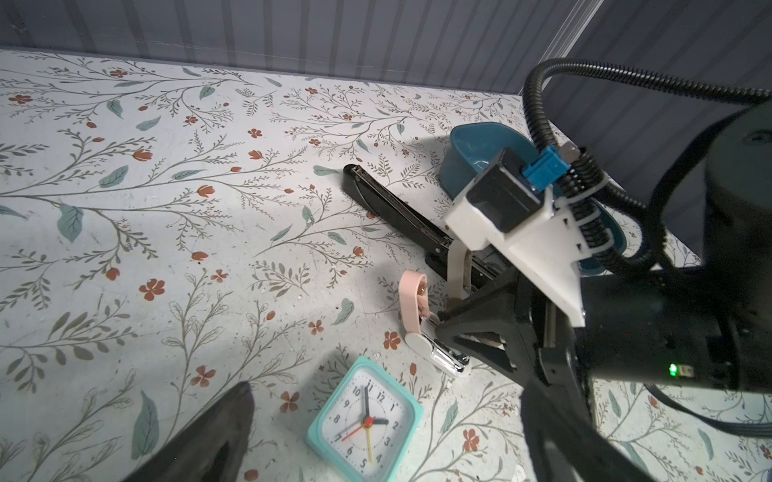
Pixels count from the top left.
- In gripper-forward terms, how far away is the teal clock @ (363, 427) from the tips?
- approx. 0.050 metres
- Find the left/right offset of the teal clock @ (363, 427) relative to the tips of the gripper.
- left by 0.014 metres
- Would the jaws have to travel up or down in the wrist-cam image to be aimed directly at the teal clock @ (363, 427)?
- down
